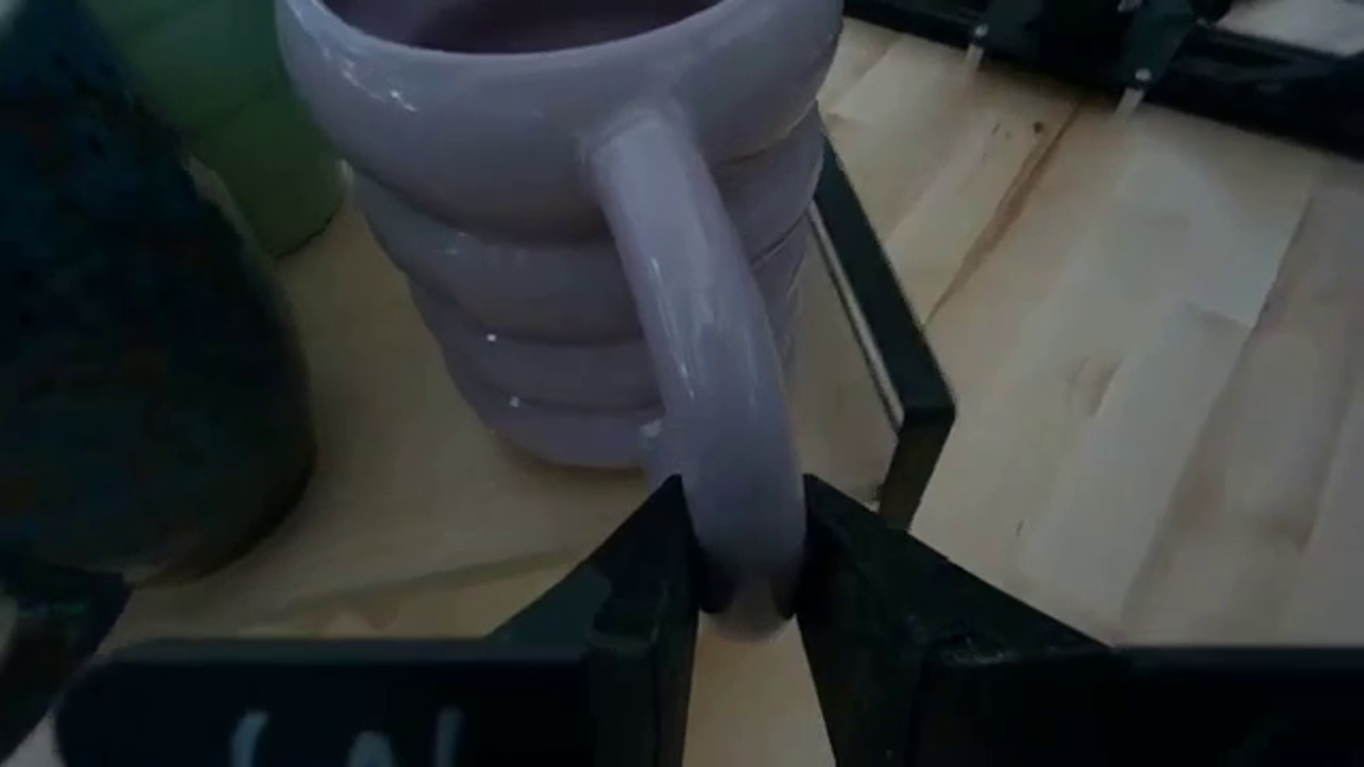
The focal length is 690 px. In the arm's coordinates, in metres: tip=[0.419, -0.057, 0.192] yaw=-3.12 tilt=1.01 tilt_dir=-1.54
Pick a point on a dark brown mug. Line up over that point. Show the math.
Dark brown mug: pixel (128, 365)
Spot straight below the gripper: (750, 509)
Gap right in the picture ≈ -0.098 m
Gap up in the picture ≈ 0.017 m
Picture right, in the arm's axes = (cos(yaw), sin(yaw)) = (cos(-3.12), sin(-3.12)) = (-1.000, -0.022)
Picture up, in the arm's axes = (-sin(yaw), cos(yaw)) = (0.022, -1.000)
Move = gap right × picture right + gap up × picture up = -0.098 × (-1.000, -0.022) + 0.017 × (0.022, -1.000) = (0.098, -0.015) m
Goal = tip + move = (0.419, -0.057) + (0.098, -0.015) = (0.517, -0.072) m
Distance to move = √(0.098² + (-0.015)²) = 0.099 m
Lined up before the move (within 0.02 m)? 0.099 ≥ 0.02, so no
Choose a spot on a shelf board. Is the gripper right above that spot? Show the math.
Shelf board: pixel (427, 531)
Spot straight below the gripper: (750, 509)
Gap right in the picture ≈ -0.073 m
Gap up in the picture ≈ 0.022 m, ignoring height (the point only appears below the landing spot because of the viewpoint)
Picture right, in the arm's axes = (cos(yaw), sin(yaw)) = (cos(-3.12), sin(-3.12)) = (-1.000, -0.022)
Picture up, in the arm's axes = (-sin(yaw), cos(yaw)) = (0.022, -1.000)
Move = gap right × picture right + gap up × picture up = -0.073 × (-1.000, -0.022) + 0.022 × (0.022, -1.000) = (0.073, -0.020) m
Goal = tip + move = (0.419, -0.057) + (0.073, -0.020) = (0.492, -0.077) m
Distance to move = √(0.073² + (-0.020)²) = 0.076 m
Lined up (within 0.02 m)? 0.076 ≥ 0.02, so no
